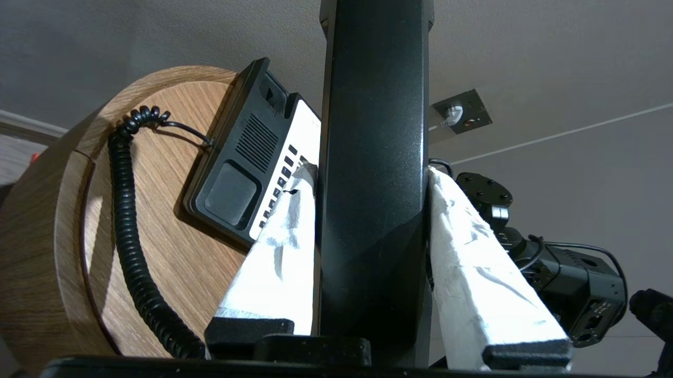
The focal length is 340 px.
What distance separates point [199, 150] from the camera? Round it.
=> 36 cm
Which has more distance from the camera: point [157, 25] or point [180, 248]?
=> Point [157, 25]
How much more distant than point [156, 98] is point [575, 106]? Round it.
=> 40 cm
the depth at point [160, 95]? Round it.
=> 34 cm
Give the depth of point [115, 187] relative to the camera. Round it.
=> 28 cm
